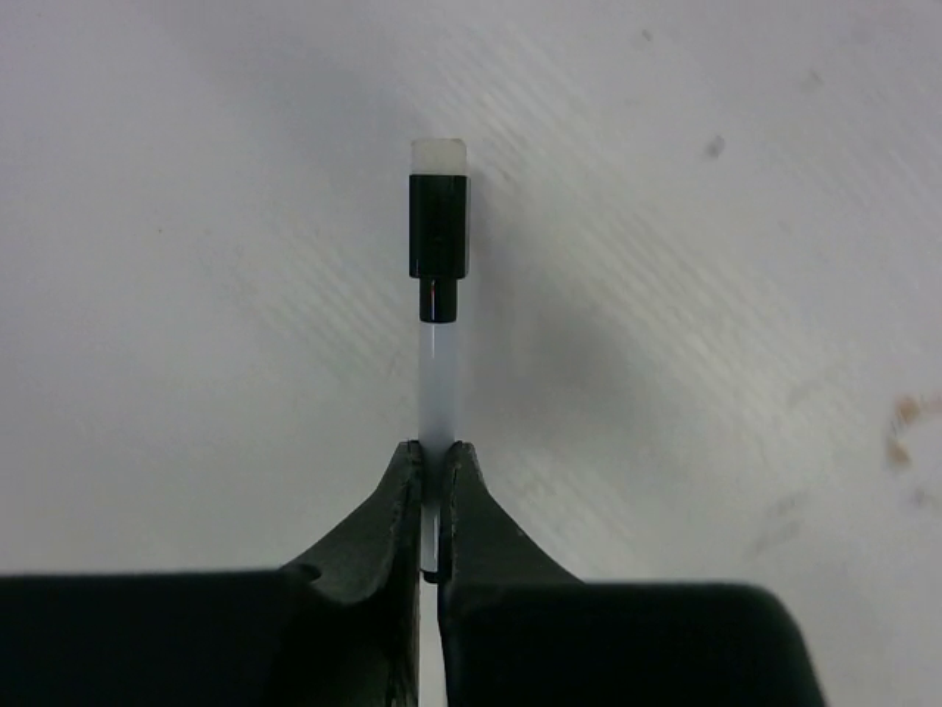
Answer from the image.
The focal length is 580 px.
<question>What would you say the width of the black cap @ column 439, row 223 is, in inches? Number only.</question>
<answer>0.5</answer>
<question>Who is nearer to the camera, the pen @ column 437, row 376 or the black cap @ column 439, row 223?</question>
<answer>black cap</answer>
